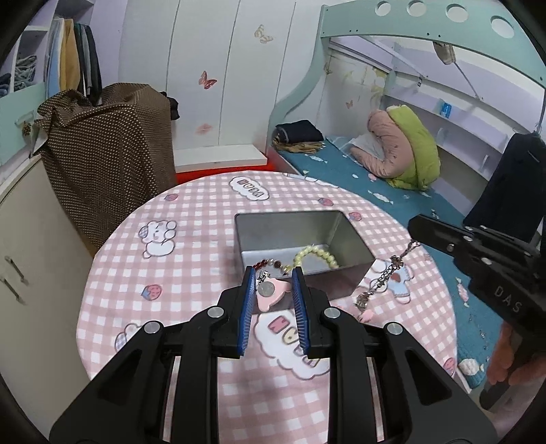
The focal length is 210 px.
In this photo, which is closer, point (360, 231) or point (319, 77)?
point (360, 231)

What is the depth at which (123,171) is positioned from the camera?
22.52 inches

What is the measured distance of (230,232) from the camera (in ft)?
1.018

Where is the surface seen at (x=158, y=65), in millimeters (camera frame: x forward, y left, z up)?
(898, 725, 968)

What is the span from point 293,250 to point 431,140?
1558 millimetres

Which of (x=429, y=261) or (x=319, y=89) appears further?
(x=319, y=89)

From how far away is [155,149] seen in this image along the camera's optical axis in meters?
0.724

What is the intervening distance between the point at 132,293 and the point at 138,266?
43mm

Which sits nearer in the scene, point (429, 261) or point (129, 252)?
point (129, 252)

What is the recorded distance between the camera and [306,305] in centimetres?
8.6

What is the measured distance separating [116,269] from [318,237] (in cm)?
28.9

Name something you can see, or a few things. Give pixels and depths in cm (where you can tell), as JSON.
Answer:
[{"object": "pale yellow bead bracelet", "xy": [316, 256]}, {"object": "small pink charm", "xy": [365, 316], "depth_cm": 21.7}, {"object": "metal tin", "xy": [283, 229], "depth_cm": 26.9}, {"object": "brown dotted cover", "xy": [109, 154], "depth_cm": 52.8}, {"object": "silver chain", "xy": [386, 277]}, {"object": "pink checked cloth", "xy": [191, 260], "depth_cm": 25.6}]

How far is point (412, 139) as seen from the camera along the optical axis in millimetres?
1133

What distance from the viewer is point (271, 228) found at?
26.3 cm

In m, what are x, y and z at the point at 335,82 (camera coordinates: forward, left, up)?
(1.406, -0.512, 1.132)

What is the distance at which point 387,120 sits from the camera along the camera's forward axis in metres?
1.231

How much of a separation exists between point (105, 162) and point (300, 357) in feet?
2.586

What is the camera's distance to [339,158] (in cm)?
145.5
